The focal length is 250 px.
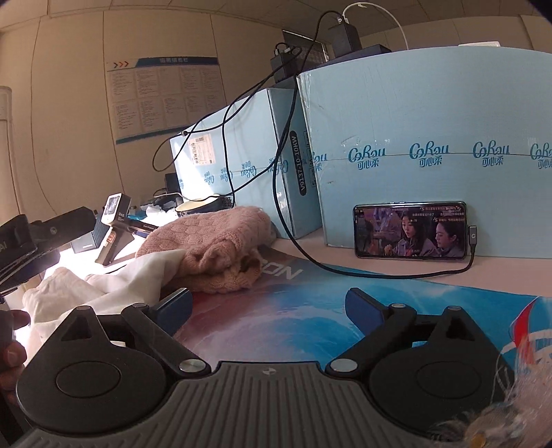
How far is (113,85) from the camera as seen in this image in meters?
1.596

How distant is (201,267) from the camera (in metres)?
0.303

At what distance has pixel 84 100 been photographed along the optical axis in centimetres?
145.9

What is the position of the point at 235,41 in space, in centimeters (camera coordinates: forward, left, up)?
(229.0, 35.2, 209.2)

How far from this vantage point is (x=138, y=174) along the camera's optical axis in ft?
6.143

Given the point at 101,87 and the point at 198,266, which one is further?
the point at 101,87

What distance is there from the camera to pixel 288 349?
20.4 cm

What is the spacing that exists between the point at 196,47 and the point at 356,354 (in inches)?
109.33

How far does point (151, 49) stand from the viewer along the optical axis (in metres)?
1.737

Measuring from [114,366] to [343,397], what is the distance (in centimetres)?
5.5

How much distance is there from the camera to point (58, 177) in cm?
142.7

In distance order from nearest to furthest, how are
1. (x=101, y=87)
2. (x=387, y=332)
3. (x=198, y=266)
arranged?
(x=387, y=332), (x=198, y=266), (x=101, y=87)

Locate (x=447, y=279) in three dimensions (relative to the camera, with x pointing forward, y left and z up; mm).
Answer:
(239, -207, -58)

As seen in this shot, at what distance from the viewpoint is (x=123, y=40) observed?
153.6 centimetres

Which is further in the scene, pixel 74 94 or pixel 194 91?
pixel 194 91

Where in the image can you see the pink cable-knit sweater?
(214, 238)

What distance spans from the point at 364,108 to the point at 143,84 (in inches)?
85.81

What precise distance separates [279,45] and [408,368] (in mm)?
605
